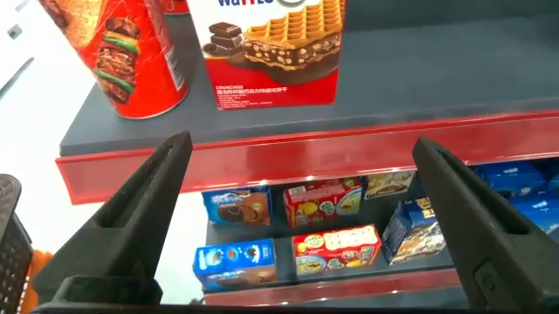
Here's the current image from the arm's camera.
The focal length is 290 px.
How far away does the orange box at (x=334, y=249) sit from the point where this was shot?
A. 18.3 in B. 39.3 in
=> A. 18.3 in
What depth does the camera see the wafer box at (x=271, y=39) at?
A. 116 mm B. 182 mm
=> B. 182 mm
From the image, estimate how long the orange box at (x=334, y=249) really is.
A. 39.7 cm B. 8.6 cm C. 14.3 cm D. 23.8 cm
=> C. 14.3 cm
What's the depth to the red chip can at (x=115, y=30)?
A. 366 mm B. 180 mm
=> B. 180 mm
